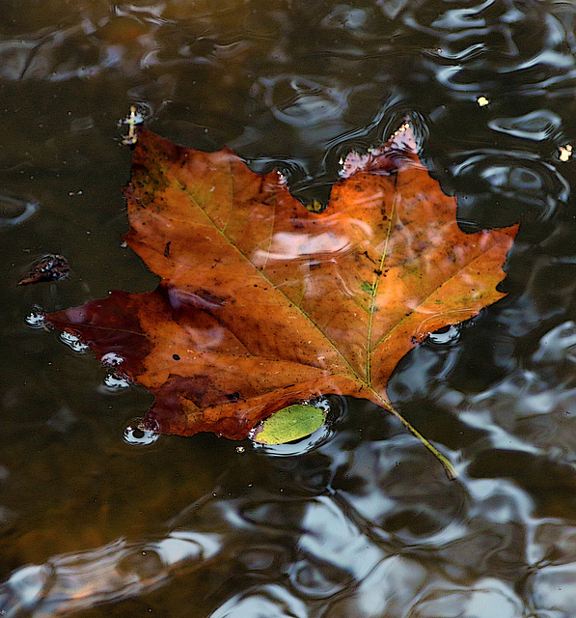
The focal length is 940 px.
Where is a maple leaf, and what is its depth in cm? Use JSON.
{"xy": [282, 285], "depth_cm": 30.5}
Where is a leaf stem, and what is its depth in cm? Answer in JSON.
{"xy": [425, 442], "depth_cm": 33.0}
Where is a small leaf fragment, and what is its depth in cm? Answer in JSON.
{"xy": [289, 424], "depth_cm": 32.1}
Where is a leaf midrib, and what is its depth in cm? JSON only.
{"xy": [260, 272], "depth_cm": 30.4}
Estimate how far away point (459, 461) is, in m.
0.329
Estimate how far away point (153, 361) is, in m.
0.305
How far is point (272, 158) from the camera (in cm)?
34.9
